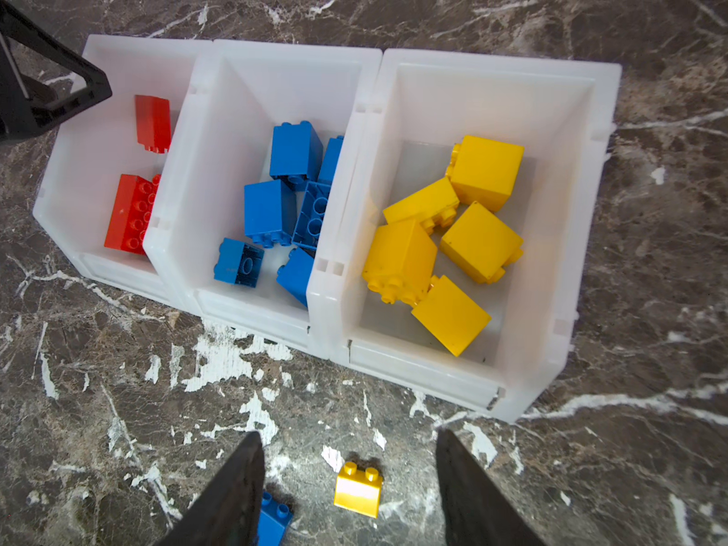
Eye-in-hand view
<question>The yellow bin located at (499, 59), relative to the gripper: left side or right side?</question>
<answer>Right.</answer>
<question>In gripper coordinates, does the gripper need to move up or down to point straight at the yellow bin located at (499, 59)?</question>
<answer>Up.</answer>
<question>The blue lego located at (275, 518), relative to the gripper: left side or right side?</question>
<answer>Left.</answer>
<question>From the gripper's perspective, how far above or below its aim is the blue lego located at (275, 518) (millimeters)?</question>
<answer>166 mm down.</answer>
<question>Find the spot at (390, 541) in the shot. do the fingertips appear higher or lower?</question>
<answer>Higher.</answer>
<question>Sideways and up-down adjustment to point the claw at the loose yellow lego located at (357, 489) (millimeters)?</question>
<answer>9 mm right, 135 mm down.</answer>
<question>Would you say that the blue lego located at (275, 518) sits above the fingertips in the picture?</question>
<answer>No.</answer>
